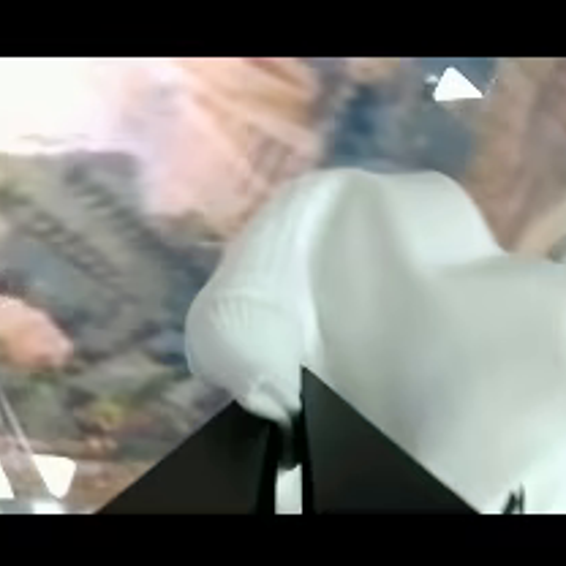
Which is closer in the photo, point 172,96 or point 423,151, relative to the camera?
point 172,96

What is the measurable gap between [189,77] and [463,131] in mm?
111

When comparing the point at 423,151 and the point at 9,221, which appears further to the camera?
the point at 423,151

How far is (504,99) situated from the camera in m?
0.24

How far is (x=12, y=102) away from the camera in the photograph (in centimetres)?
14.2

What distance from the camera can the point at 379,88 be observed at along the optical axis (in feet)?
0.66

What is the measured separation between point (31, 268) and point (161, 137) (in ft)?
0.15

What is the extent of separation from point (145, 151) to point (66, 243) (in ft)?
0.10

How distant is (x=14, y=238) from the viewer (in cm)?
15.2

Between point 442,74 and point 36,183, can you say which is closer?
point 36,183

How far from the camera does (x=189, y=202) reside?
6.94 inches

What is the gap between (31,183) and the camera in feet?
0.49

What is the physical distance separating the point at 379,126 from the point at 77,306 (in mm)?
108

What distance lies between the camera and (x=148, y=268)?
176 millimetres

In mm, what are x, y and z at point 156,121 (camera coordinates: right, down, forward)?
(-31, -40, 162)

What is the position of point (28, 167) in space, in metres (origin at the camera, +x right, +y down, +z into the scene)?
(-0.058, -0.026, 0.149)

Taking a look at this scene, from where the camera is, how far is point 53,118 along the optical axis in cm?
14.8

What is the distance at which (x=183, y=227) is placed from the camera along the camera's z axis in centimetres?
17.8

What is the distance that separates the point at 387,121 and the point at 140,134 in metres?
0.09

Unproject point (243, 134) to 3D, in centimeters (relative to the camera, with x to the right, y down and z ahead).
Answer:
(-1.1, -4.0, 17.9)
